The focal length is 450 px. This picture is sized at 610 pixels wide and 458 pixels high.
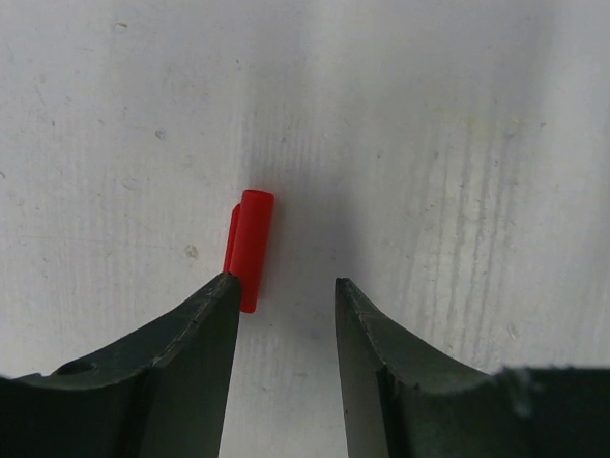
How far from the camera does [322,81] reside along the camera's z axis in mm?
149

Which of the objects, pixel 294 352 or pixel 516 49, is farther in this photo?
pixel 294 352

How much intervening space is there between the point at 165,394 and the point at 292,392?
0.346 feet

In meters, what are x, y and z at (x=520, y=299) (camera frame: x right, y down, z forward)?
(0.075, 0.025, 0.157)

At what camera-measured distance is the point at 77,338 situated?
0.175 metres

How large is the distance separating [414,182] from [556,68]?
0.056 metres

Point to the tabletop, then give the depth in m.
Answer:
(505, 136), 0.147 m

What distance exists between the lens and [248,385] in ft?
0.565

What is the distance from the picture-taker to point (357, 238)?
0.158 metres

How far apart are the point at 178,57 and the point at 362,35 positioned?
6.2cm

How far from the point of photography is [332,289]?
162 millimetres

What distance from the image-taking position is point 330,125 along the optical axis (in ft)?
0.498

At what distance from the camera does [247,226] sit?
151 millimetres

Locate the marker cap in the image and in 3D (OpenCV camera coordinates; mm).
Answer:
[248, 245], at (-19, 5, 152)

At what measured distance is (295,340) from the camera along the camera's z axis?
0.167 m

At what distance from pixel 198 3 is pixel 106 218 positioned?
3.23 inches

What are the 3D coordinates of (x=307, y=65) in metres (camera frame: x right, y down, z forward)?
(0.001, -0.054, 0.149)
